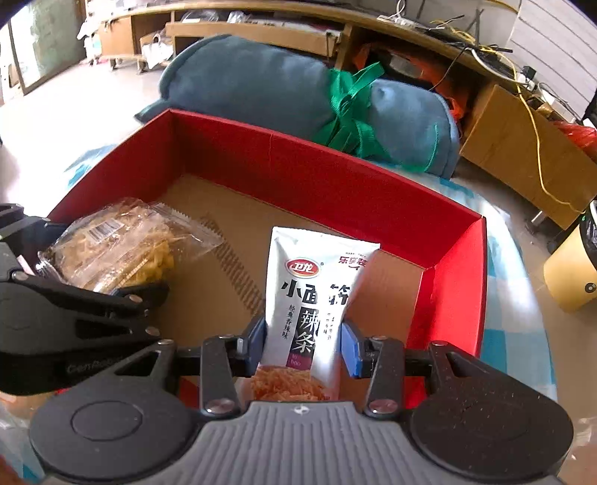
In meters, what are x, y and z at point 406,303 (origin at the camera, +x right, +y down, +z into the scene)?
(0.075, 0.032, 0.188)

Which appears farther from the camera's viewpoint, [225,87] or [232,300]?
[225,87]

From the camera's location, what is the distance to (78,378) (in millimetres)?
82

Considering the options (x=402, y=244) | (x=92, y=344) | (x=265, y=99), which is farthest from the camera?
(x=265, y=99)

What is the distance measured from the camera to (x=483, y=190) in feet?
2.345

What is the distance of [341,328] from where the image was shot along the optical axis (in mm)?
122

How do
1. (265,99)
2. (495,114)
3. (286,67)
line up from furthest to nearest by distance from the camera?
(495,114) → (286,67) → (265,99)

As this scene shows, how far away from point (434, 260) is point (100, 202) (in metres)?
0.262

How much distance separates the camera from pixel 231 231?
210mm

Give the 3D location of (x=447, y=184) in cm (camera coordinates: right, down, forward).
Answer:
(14.6, -7.4, 24.2)

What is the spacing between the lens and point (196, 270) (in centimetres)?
19.0

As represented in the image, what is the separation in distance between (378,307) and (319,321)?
76mm

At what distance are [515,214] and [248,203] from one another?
869 millimetres

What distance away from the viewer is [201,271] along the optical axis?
0.190 metres

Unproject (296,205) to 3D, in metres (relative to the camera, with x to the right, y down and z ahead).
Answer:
(-0.004, -0.043, 0.217)

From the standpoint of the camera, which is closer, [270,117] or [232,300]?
[232,300]

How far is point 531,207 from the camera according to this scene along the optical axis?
0.714 metres

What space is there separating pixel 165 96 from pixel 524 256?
88.1 centimetres

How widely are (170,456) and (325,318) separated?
94 mm

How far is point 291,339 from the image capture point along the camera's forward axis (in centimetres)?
12.3

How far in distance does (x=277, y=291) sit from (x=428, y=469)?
0.329 ft

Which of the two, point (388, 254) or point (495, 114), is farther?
point (495, 114)

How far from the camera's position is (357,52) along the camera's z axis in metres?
0.552
